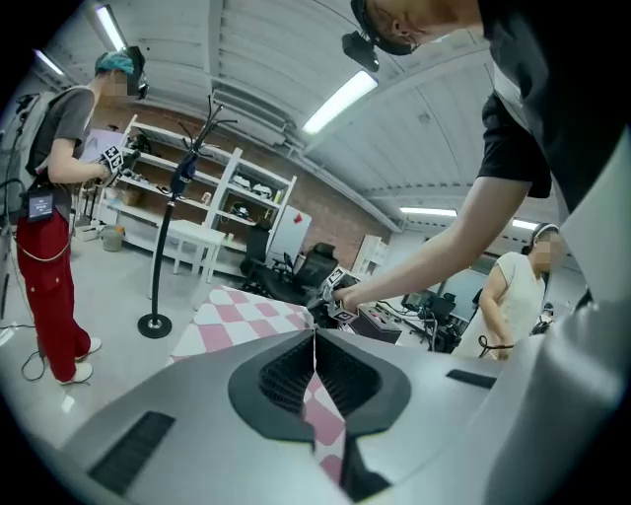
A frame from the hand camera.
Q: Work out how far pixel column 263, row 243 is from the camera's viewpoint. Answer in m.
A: 2.27 m.
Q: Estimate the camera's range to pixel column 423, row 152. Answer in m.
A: 1.67 m.
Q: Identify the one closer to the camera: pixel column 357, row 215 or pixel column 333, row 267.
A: Pixel column 333, row 267.
